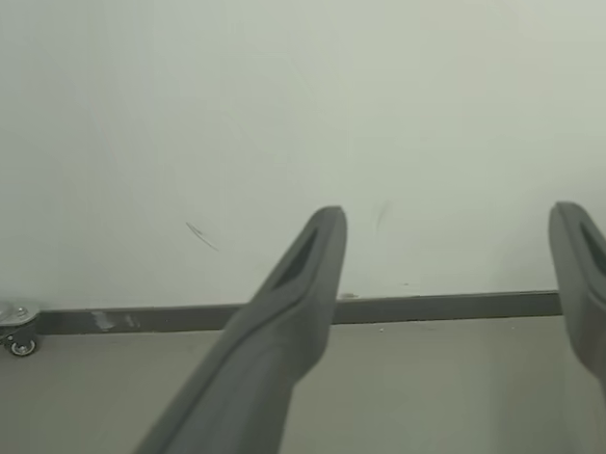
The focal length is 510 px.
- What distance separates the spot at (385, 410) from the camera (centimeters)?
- 67.1 centimetres.
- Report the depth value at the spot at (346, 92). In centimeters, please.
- Roughly 63.6 centimetres.
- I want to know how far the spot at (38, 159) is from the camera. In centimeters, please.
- It's roughly 80.0 centimetres from the lens.
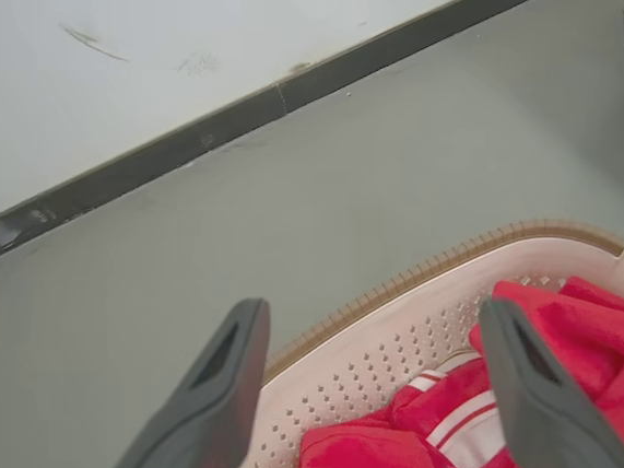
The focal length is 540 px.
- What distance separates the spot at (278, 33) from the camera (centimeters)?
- 64.5 centimetres.
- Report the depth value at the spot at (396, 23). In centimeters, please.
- Roughly 69.2 centimetres.
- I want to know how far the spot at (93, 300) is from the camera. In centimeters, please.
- It's roughly 60.5 centimetres from the lens.
